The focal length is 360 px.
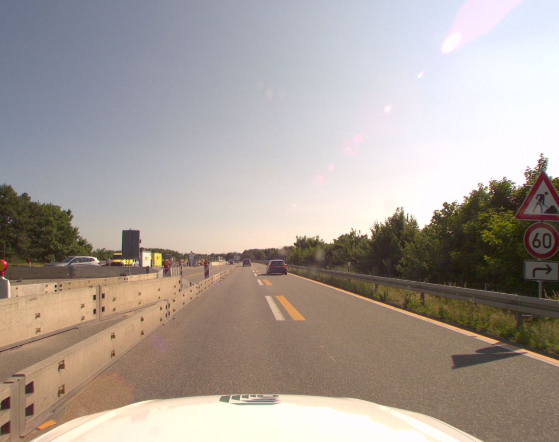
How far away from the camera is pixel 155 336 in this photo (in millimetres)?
6790

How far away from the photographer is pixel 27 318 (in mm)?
6206

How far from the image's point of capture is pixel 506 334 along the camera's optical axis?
7.31m

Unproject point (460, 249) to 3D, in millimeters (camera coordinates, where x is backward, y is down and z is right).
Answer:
(-19736, 1540, 9210)

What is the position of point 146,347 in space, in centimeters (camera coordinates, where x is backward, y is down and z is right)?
(-595, 218, -234)

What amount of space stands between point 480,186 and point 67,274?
2668 cm

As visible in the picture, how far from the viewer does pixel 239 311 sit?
10.3 metres

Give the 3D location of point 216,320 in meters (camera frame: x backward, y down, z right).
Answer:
(-8.85, 2.48, -1.61)

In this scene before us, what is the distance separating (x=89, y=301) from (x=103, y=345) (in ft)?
13.5

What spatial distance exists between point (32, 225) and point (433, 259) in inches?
1994

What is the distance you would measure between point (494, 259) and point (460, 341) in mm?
7622

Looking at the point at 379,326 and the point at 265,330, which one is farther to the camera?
the point at 379,326

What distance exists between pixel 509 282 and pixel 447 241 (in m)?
7.34

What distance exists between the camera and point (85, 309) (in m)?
8.05

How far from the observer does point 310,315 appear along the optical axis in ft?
31.9

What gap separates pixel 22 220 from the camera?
42.7 meters

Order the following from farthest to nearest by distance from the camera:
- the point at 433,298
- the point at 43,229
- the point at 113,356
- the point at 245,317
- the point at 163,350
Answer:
the point at 43,229 > the point at 433,298 > the point at 245,317 > the point at 163,350 > the point at 113,356

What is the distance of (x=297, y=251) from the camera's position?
65535 millimetres

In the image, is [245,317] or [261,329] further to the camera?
[245,317]

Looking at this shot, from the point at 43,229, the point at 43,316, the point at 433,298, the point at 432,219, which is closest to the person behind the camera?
the point at 43,316

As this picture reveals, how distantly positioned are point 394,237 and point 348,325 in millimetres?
17509

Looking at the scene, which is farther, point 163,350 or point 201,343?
point 201,343

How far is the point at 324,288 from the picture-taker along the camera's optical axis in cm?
1806
